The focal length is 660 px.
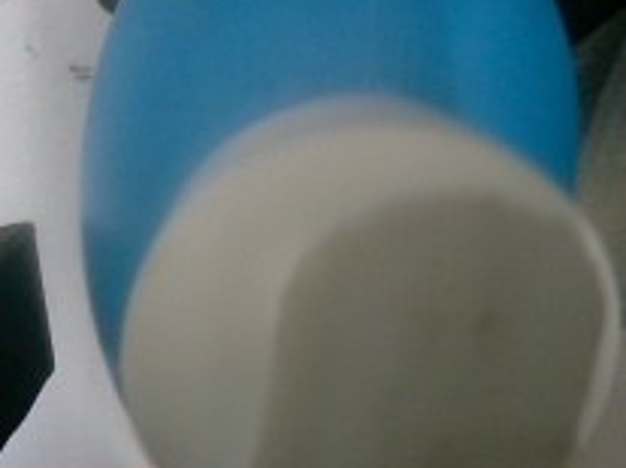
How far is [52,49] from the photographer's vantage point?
24.9 cm

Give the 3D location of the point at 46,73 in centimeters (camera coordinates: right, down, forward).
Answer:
(-10.4, -6.2, 25.1)

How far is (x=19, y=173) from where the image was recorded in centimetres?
26.2

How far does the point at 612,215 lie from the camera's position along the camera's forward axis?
15.43 inches

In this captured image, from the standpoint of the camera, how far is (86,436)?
0.980ft

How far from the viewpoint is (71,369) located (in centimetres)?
28.9

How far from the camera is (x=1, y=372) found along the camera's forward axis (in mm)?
79

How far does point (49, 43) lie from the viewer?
0.814 feet

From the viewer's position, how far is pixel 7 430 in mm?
82

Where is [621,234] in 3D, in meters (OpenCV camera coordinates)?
(0.183, 0.000, 0.393)

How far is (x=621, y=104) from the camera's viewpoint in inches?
15.63
